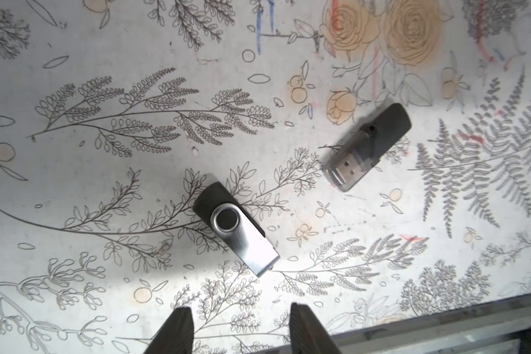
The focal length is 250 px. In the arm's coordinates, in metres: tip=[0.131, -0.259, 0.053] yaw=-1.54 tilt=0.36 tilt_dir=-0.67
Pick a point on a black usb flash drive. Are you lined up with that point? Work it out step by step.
Black usb flash drive: pixel (233, 229)
Going straight down, the gripper lands at: (217, 256)
Gap right in the image ≈ 0.008 m
Gap up in the image ≈ 0.017 m
Image right, in the arm's axes = (cos(yaw), sin(yaw)) = (cos(-1.54), sin(-1.54)) = (0.031, -1.000)
Image up, in the arm's axes = (-sin(yaw), cos(yaw)) = (1.000, 0.031)
Move = gap right · image right + gap up · image up = 0.008 · (0.031, -1.000) + 0.017 · (1.000, 0.031) = (0.017, -0.007) m
Goal = tip + move = (0.131, -0.259) + (0.017, -0.007) = (0.148, -0.266) m
Length of the move = √(0.017² + (-0.007)²) = 0.018 m
Lined up (within 0.02 m)? 0.018 < 0.02, so yes
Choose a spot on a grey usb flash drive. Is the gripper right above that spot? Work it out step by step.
Grey usb flash drive: pixel (368, 146)
Going straight down, the gripper lands at: (217, 256)
Gap right in the image ≈ 0.083 m
Gap up in the image ≈ 0.055 m
Image right, in the arm's axes = (cos(yaw), sin(yaw)) = (cos(-1.54), sin(-1.54)) = (0.031, -1.000)
Image up, in the arm's axes = (-sin(yaw), cos(yaw)) = (1.000, 0.031)
Move = gap right · image right + gap up · image up = 0.083 · (0.031, -1.000) + 0.055 · (1.000, 0.031) = (0.058, -0.081) m
Goal = tip + move = (0.131, -0.259) + (0.058, -0.081) = (0.189, -0.340) m
Length of the move = √(0.058² + (-0.081)²) = 0.100 m
Lined up (within 0.02 m)? 0.100 ≥ 0.02, so no
